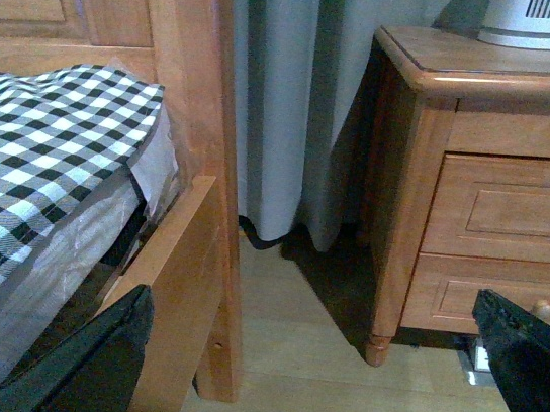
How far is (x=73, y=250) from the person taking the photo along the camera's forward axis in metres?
0.23

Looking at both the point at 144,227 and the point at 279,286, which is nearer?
the point at 144,227

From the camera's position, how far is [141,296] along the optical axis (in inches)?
3.72

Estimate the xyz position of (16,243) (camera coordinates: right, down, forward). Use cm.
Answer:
(-12.0, 1.8, 18.6)

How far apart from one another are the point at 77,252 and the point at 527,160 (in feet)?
1.50

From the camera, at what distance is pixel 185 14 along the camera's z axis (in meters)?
0.34

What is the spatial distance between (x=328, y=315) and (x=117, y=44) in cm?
60.0

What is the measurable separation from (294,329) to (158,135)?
522mm

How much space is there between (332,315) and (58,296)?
619 mm

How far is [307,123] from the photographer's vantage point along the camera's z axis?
844 millimetres

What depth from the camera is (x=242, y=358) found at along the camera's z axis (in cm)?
63.9

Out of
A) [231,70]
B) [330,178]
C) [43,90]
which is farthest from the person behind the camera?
[330,178]

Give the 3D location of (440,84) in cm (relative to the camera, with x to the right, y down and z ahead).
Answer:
(16.6, -12.2, 40.5)

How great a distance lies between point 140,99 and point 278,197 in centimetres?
57.8

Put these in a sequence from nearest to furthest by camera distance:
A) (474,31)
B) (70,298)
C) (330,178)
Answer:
1. (70,298)
2. (474,31)
3. (330,178)

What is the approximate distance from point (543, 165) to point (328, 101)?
0.42m

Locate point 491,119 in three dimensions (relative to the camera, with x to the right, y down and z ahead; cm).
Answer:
(23.1, -9.2, 43.0)

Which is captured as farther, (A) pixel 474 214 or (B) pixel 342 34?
(B) pixel 342 34

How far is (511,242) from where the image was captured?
0.50 metres

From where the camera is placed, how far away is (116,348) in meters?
0.08

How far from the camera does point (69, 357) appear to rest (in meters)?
0.07

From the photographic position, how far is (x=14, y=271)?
7.88 inches

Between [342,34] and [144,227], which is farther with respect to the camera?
[342,34]
